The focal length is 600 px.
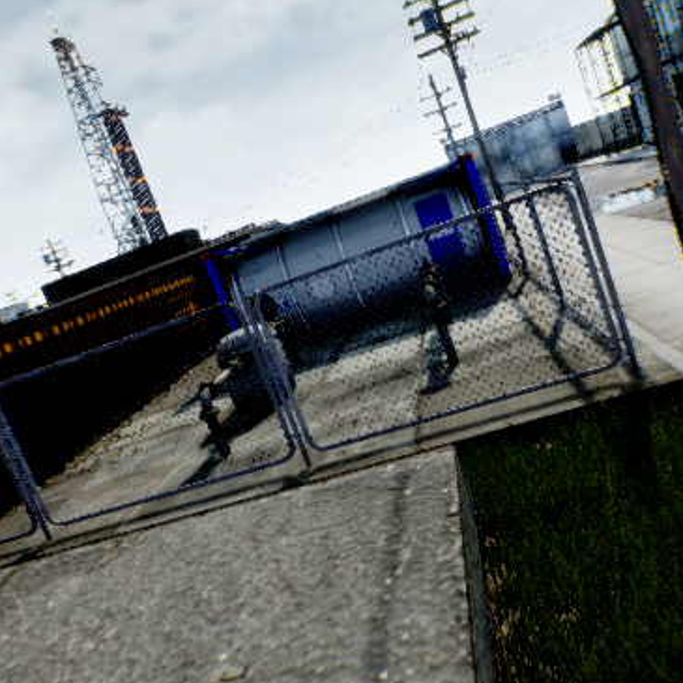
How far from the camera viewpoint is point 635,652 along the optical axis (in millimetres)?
3218

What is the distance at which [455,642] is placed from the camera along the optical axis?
297cm

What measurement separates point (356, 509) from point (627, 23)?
5.04 meters

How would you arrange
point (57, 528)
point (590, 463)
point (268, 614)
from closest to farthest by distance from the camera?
1. point (268, 614)
2. point (590, 463)
3. point (57, 528)

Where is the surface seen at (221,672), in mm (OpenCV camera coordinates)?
(-663, 1801, 3374)

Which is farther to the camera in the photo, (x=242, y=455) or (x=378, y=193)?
(x=378, y=193)

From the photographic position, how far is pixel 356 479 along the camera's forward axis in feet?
16.8

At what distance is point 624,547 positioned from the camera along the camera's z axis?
3.83 metres

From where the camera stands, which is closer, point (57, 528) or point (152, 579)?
point (152, 579)

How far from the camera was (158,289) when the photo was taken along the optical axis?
56.4ft

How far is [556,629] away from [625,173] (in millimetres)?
32498

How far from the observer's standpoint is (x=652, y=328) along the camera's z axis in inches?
296

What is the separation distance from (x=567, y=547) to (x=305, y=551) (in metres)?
1.80

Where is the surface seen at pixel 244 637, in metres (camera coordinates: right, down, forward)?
(-0.58, 1.72, 3.61)

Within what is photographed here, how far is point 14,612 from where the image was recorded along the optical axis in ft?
16.6

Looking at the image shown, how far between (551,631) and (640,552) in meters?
0.85

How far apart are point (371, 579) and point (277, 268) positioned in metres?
11.5

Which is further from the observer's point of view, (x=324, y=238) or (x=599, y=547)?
(x=324, y=238)

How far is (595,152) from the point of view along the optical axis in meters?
56.9

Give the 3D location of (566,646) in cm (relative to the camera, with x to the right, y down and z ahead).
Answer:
(121, 164, 338)

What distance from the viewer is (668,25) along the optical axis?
3715 cm

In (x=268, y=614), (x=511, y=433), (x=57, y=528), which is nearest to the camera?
(x=268, y=614)

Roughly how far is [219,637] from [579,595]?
2144 mm
